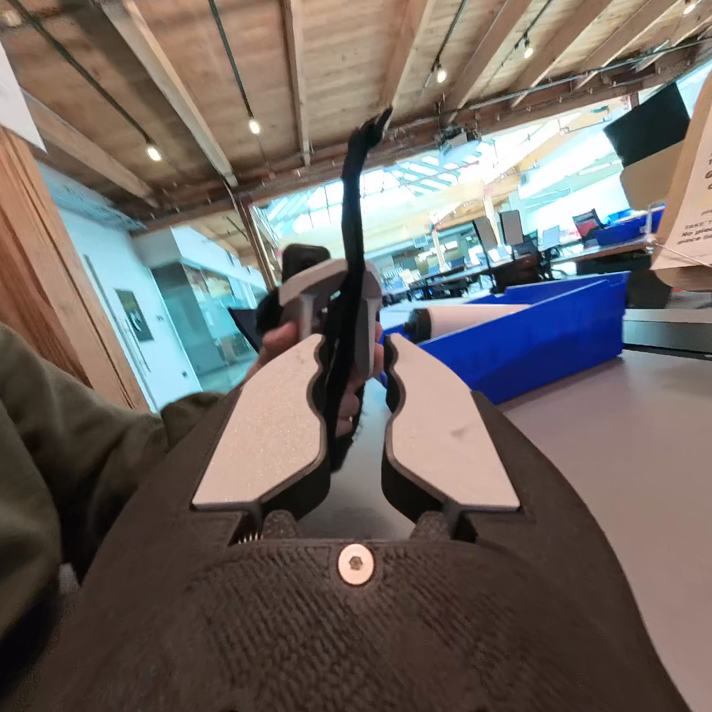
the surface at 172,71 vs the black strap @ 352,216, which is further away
the surface at 172,71
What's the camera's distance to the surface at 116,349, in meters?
0.791 m
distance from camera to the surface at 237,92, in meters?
3.362 m
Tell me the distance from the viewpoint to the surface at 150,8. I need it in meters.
2.305 m
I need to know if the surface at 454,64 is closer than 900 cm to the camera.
yes
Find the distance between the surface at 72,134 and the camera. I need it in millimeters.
3105 mm
